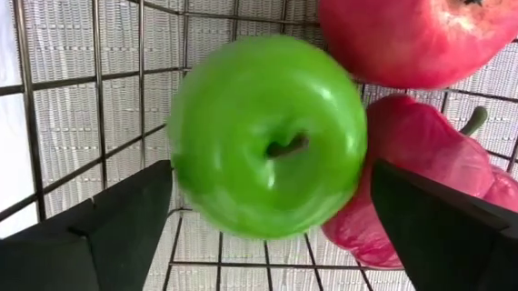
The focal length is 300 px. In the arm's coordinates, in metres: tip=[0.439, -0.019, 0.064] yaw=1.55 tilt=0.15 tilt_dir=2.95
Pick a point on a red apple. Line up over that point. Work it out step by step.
Red apple: pixel (428, 19)
Spot straight below the gripper: (277, 175)
Error right in the image: about 0.049 m
Error up in the image: about 0.054 m
Image right, in the arm's axes = (cos(yaw), sin(yaw)) = (cos(1.55), sin(1.55)) = (0.021, 1.000)
Image up, in the arm's axes = (-sin(yaw), cos(yaw)) = (-1.000, 0.021)
Move = error right * image right + error up * image up = 0.049 * (0.021, 1.000) + 0.054 * (-1.000, 0.021) = (-0.053, 0.050) m
Goal = tip + move = (0.439, -0.019) + (-0.053, 0.050) = (0.386, 0.031) m
Length of the move = sqrt((-0.053)^2 + 0.050^2) = 0.073 m
Already lined up (within 0.02 m)? 0.073 >= 0.02, so no
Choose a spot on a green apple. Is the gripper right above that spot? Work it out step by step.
Green apple: pixel (267, 135)
Spot straight below the gripper: (277, 175)
Error right in the image: about -0.005 m
Error up in the image: about 0.017 m
Image right, in the arm's axes = (cos(yaw), sin(yaw)) = (cos(1.55), sin(1.55)) = (0.021, 1.000)
Image up, in the arm's axes = (-sin(yaw), cos(yaw)) = (-1.000, 0.021)
Move = error right * image right + error up * image up = -0.005 * (0.021, 1.000) + 0.017 * (-1.000, 0.021) = (-0.017, -0.005) m
Goal = tip + move = (0.439, -0.019) + (-0.017, -0.005) = (0.422, -0.024) m
Length of the move = sqrt((-0.017)^2 + (-0.005)^2) = 0.018 m
Lined up (within 0.02 m)? 0.018 < 0.02, so yes
